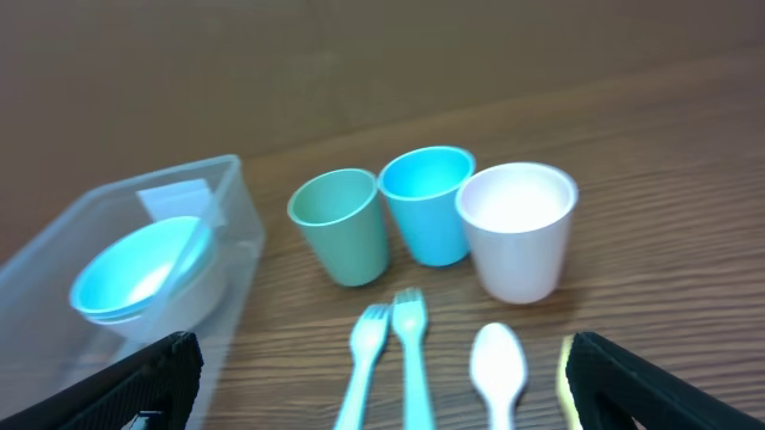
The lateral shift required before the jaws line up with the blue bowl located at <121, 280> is twenty-five centimetres to the left.
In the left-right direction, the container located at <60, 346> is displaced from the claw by twenty-nine centimetres to the left.
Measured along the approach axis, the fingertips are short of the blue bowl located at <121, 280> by twenty-four centimetres.
